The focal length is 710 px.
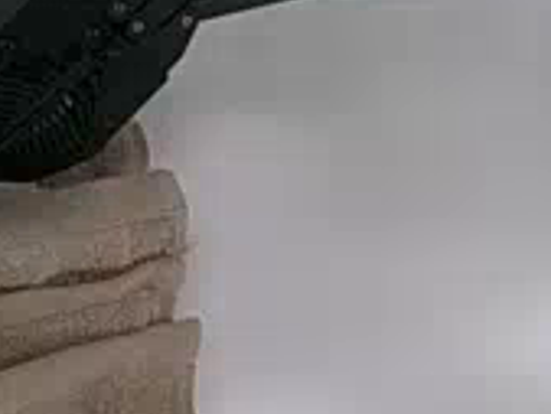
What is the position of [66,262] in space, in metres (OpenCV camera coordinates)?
(-0.072, 0.019, 0.236)

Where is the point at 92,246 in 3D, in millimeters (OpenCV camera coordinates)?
(-64, 14, 240)

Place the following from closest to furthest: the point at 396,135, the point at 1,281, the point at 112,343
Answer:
the point at 1,281
the point at 112,343
the point at 396,135

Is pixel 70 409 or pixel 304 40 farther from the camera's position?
pixel 304 40

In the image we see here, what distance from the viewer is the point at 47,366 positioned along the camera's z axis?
236 mm

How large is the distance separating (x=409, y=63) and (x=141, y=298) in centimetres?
19.4

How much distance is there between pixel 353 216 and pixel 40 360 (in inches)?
7.25

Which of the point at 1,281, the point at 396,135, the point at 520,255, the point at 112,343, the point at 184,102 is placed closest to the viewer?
the point at 1,281

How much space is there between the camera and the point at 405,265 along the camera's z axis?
15.66 inches

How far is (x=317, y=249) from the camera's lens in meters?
0.355

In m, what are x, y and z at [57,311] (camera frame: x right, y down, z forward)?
(-0.076, 0.036, 0.237)

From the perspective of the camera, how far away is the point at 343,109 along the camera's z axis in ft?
1.150

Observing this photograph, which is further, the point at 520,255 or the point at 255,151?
the point at 520,255

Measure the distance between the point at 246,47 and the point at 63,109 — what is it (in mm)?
112

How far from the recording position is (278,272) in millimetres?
342

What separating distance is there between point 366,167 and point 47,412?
20.1 cm

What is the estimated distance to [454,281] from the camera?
426 millimetres

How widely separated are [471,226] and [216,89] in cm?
19.5

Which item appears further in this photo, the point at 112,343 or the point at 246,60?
the point at 246,60

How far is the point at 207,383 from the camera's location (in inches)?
12.82

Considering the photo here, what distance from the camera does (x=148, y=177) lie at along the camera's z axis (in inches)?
10.00

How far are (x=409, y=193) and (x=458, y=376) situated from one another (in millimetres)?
131

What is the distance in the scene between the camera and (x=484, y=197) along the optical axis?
43.0cm
